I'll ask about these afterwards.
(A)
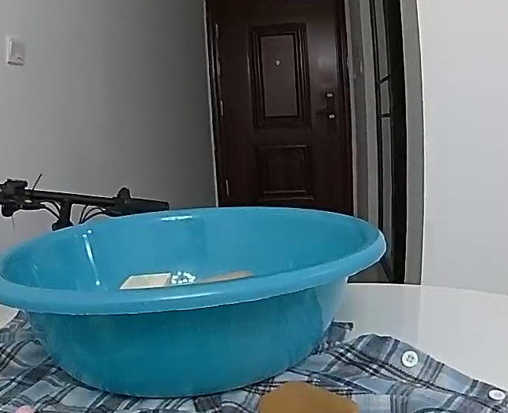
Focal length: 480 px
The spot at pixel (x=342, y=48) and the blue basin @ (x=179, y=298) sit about 13.6 feet from each other.
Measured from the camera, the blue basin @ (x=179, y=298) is 0.8 feet away.
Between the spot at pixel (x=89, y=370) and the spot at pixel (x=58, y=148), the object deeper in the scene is the spot at pixel (x=58, y=148).
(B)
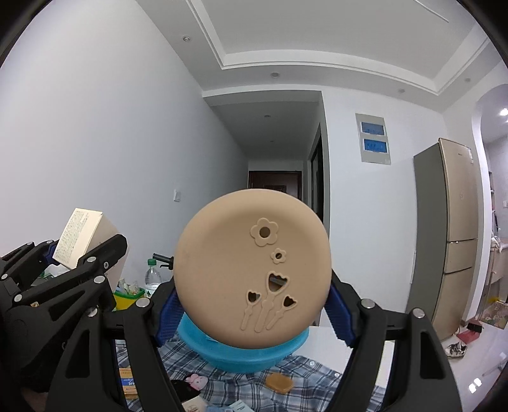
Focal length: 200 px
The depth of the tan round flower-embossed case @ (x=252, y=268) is 0.3 feet.
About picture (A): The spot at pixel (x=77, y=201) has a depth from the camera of 3.4 feet.
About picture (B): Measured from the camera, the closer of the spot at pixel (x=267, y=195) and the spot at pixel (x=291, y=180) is the spot at pixel (x=267, y=195).
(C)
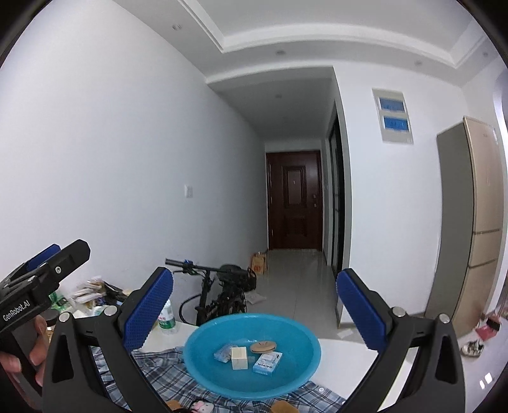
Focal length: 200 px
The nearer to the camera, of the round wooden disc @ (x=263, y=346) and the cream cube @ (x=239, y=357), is the cream cube.
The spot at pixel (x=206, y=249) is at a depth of 5.8 feet.
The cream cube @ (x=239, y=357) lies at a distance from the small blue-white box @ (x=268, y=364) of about 0.3 feet.
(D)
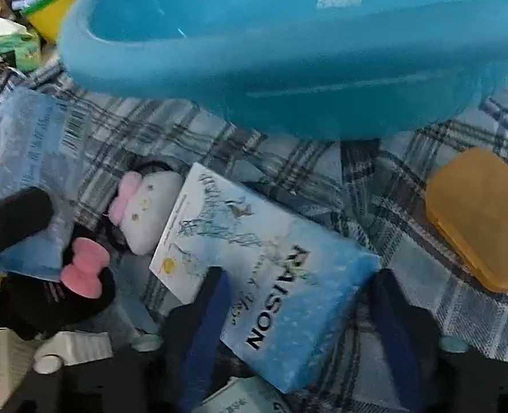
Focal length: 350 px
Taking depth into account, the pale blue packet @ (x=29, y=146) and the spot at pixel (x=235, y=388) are 0.4 feet apart.
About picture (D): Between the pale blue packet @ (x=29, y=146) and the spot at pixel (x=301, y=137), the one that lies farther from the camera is the spot at pixel (x=301, y=137).
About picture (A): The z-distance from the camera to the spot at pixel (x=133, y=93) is 8.1 feet.
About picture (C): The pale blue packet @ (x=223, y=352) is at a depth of 1.5 feet.
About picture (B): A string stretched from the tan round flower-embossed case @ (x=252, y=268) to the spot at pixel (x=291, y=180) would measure 14.4 feet.
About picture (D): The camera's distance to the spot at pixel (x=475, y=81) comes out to 0.4 feet.
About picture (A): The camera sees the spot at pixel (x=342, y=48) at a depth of 13.3 feet.
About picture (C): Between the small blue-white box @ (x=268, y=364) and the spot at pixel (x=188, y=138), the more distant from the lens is the spot at pixel (x=188, y=138).
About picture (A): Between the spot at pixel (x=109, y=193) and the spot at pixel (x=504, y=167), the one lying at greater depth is the spot at pixel (x=109, y=193).
